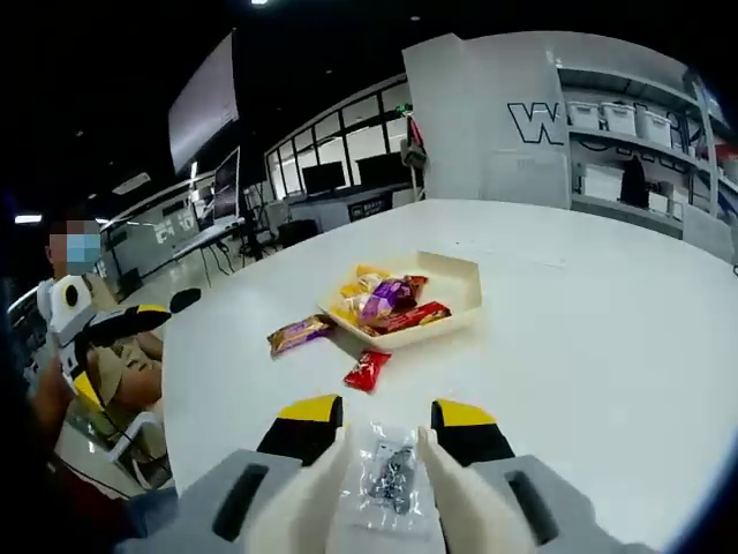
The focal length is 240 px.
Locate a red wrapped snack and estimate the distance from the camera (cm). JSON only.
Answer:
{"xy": [368, 369], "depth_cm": 21.2}

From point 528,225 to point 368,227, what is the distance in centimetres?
48.7

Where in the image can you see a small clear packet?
(390, 472)

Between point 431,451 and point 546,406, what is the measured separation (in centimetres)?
14.3

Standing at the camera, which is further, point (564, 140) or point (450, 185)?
point (450, 185)

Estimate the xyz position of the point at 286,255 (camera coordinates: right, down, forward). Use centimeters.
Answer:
(-27.2, -9.8, 64.2)

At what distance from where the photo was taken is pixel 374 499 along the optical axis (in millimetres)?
115

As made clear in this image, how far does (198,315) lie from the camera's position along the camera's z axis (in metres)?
0.400

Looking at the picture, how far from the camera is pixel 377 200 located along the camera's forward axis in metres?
2.392

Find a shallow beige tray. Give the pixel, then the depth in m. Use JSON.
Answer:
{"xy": [461, 277], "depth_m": 0.339}

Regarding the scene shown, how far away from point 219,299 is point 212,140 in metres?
0.530

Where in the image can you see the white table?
(600, 323)

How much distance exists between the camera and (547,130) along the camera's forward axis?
1604mm

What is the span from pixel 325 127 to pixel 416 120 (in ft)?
8.341

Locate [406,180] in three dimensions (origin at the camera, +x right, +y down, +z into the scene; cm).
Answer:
(27.9, -133.1, 273.4)

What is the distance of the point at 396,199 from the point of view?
2.511 metres

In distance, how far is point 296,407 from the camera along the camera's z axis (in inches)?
3.41

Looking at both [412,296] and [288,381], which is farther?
[412,296]

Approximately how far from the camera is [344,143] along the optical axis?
384.8 centimetres

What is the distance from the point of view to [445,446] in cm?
7.0

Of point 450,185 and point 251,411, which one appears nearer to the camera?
point 251,411

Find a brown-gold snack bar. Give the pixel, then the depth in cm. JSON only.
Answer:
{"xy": [300, 334], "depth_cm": 27.5}
